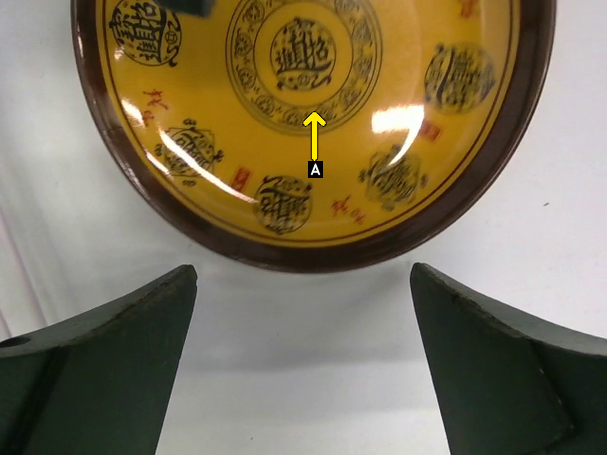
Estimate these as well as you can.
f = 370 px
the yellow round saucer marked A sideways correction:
Right 5 mm
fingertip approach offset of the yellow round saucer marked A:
41 mm
